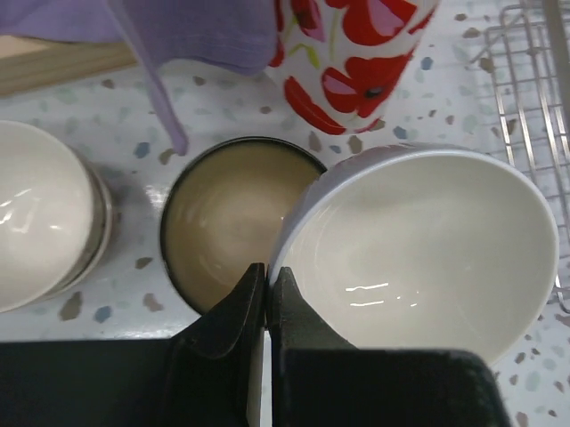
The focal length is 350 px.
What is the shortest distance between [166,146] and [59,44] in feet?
0.340

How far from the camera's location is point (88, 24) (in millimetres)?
231

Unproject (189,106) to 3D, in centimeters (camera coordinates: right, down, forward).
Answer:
(-9.2, -10.0, 31.4)

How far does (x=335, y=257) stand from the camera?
0.173 metres

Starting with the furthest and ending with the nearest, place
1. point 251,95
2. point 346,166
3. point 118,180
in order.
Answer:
point 251,95, point 118,180, point 346,166

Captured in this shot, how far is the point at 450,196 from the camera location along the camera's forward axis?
154 millimetres

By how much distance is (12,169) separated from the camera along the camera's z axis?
0.239 metres

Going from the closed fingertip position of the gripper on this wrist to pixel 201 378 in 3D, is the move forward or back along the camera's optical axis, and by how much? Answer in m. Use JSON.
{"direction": "back", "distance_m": 0.105}

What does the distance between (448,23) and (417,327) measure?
0.337 meters

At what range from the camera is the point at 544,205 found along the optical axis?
12.5 cm

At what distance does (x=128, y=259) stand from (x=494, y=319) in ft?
0.893

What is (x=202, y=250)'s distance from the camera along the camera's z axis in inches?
9.95

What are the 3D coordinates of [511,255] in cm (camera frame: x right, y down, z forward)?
(9.6, 1.7, 14.9)

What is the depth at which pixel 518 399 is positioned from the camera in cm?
34.9

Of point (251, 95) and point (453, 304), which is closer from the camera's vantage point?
point (453, 304)

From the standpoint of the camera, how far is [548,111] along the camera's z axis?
37.6cm

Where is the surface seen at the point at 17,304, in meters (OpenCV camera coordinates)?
(-0.157, 0.051, 0.197)

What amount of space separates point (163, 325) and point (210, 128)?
0.179m

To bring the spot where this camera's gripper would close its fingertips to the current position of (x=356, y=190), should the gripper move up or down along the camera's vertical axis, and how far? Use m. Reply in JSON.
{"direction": "up", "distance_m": 0.036}

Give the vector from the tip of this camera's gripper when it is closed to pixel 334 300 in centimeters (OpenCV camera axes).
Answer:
(3.0, 1.8, 2.7)

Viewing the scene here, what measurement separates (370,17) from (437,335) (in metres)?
0.148

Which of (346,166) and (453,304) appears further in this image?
(453,304)

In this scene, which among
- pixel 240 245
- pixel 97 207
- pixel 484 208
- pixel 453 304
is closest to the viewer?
pixel 484 208

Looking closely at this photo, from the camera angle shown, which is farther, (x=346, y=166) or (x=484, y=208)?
(x=484, y=208)

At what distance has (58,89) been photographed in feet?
0.973

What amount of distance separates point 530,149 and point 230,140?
0.335m

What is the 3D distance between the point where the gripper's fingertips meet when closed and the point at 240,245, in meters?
0.134
